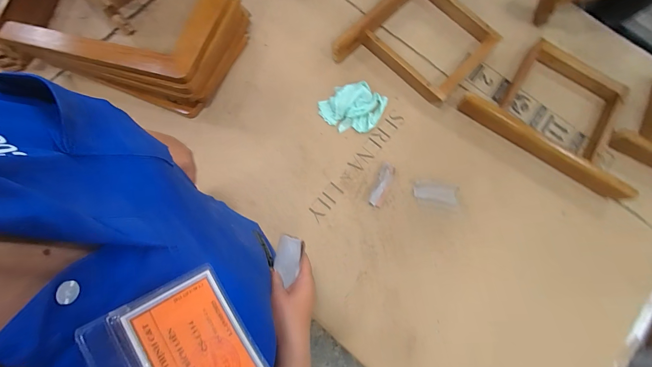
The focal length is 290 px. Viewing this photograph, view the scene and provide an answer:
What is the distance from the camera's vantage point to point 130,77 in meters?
0.720

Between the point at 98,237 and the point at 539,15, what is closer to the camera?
the point at 98,237

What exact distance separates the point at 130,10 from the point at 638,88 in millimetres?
1557

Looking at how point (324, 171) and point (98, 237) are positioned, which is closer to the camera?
point (98, 237)

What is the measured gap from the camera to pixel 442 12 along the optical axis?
35.16 inches

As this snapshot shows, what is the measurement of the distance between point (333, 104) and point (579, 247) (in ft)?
2.573

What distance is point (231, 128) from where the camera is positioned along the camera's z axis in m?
0.792

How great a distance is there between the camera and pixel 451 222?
29.88 inches

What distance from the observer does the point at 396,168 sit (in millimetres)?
777

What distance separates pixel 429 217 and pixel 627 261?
21.24 inches

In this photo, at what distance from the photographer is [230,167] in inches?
29.56

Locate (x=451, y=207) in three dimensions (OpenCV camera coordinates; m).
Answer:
(0.333, 0.063, 0.767)

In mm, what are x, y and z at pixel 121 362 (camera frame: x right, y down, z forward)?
(-103, 90, 146)

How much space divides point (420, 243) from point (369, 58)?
53.1 centimetres

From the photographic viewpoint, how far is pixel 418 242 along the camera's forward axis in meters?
0.742

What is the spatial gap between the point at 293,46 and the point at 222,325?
0.828 meters

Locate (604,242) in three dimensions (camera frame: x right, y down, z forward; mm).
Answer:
(759, 161, 788)

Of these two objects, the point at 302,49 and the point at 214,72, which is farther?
the point at 302,49

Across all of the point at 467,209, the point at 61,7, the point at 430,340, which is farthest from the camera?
the point at 61,7

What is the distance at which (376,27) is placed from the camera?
2.674 feet

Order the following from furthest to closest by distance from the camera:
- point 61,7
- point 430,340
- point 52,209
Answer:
point 61,7
point 430,340
point 52,209

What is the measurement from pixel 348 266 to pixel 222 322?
54.9 centimetres

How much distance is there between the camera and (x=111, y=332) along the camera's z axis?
149 millimetres
